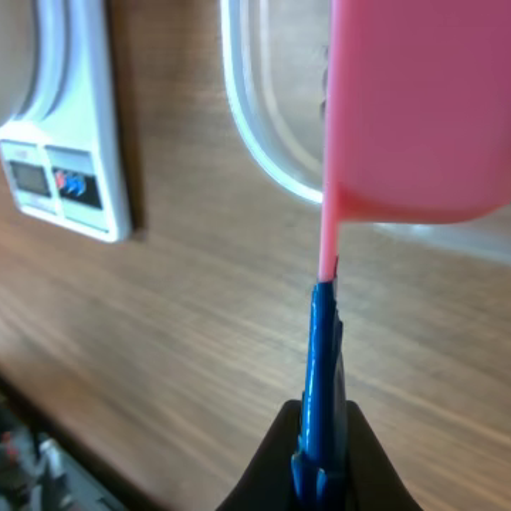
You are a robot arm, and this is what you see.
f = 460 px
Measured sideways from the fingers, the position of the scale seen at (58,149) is 18.0 cm to the left.
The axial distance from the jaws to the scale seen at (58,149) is 23.7 cm.
